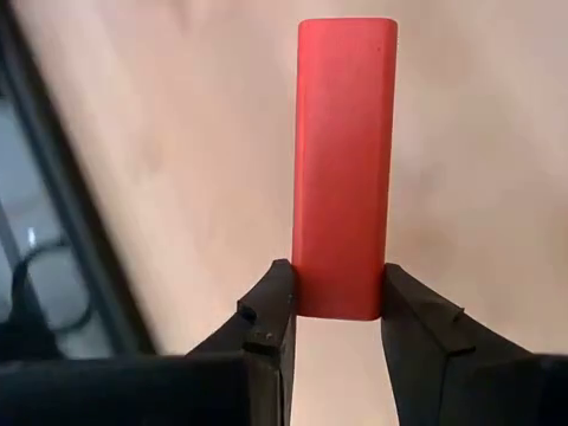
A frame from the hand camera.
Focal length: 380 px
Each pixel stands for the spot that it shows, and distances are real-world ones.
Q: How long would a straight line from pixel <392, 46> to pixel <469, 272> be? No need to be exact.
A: roughly 14 cm
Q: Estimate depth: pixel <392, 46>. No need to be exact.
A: The camera is 9 cm from pixel <392, 46>.
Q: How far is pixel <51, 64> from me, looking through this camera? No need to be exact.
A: Estimated at 29 cm.
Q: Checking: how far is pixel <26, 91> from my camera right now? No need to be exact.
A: The depth is 28 cm.
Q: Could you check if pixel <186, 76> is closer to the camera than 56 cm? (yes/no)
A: yes
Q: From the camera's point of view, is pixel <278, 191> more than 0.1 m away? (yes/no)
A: yes
